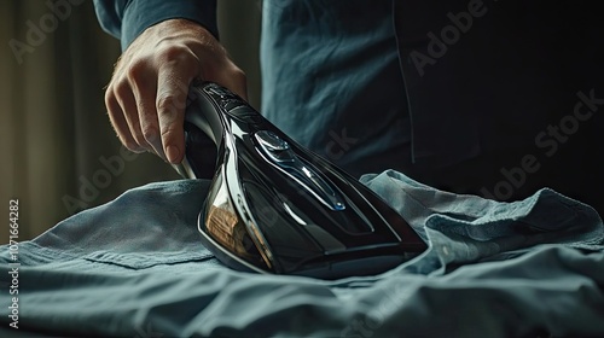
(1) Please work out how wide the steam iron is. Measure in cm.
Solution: 14
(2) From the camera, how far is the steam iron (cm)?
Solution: 138
